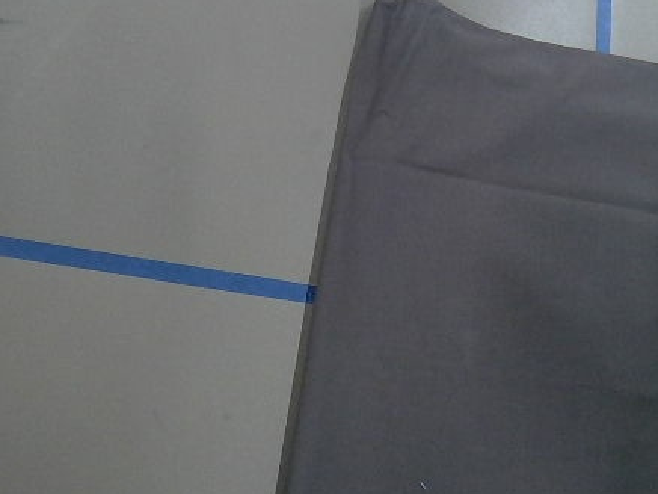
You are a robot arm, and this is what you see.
Out of the spot at pixel x=589, y=91 and the spot at pixel x=412, y=464, which one is the farther away? -> The spot at pixel x=589, y=91 is more distant.
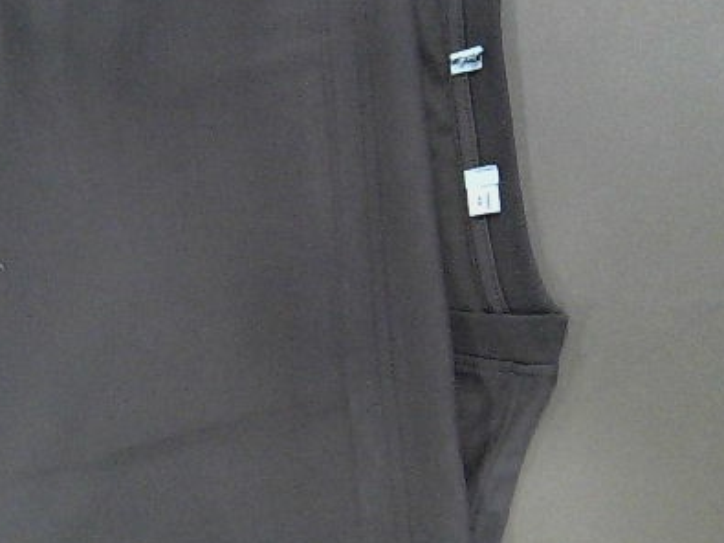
Out of the spot at pixel x=704, y=433 and the spot at pixel x=391, y=175, which one is the farther away? -> The spot at pixel x=391, y=175 is more distant.
